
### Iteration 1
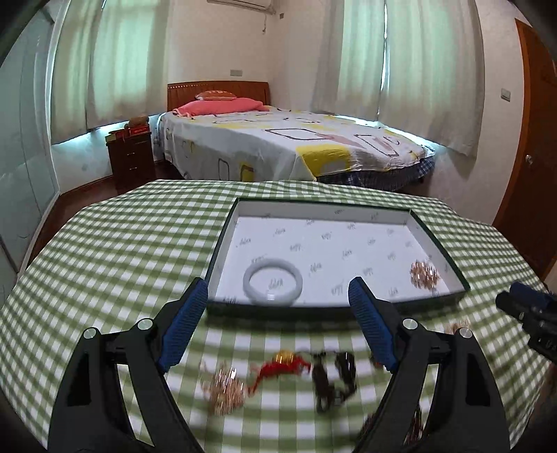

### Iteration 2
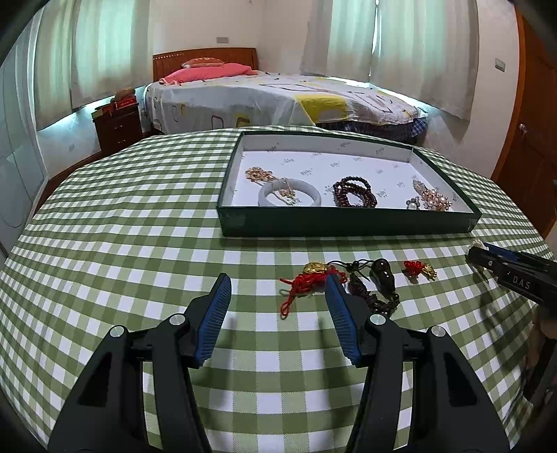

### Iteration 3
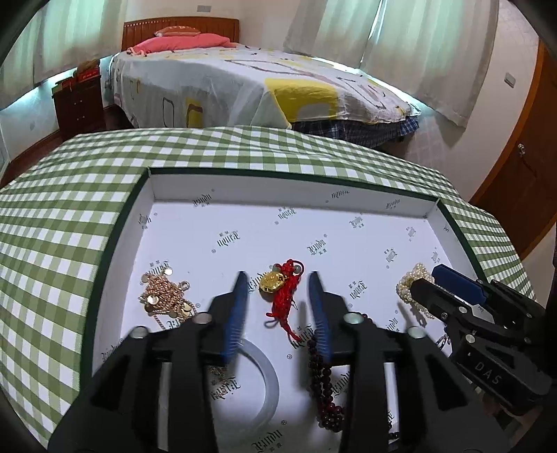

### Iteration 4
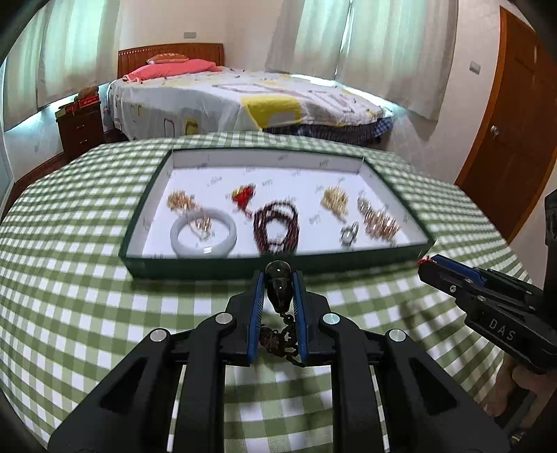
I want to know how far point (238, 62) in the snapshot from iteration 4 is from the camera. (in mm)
2035 mm.

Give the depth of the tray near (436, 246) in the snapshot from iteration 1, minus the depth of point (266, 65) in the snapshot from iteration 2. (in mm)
-1929 mm.

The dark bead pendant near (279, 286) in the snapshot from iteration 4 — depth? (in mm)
115 mm.

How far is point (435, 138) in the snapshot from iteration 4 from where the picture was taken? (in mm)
1226 mm.

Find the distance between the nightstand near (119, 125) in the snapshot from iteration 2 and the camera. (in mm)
1381 mm.

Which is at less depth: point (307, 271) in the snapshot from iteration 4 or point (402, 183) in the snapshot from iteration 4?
Point (307, 271) in the snapshot from iteration 4.

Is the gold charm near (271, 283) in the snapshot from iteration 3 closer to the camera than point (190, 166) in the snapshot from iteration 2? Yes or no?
Yes.

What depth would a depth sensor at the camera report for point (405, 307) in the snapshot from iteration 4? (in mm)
180 mm.

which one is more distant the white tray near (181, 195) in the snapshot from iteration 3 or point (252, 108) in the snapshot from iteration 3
Point (252, 108) in the snapshot from iteration 3.

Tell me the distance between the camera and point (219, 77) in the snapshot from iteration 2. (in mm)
1602 mm.

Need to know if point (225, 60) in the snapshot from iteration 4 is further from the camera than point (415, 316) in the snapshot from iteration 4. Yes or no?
Yes.

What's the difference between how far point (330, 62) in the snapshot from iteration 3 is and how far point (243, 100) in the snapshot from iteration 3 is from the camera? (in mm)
1007 mm.

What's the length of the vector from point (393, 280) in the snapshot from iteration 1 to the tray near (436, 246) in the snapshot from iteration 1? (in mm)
110 mm.

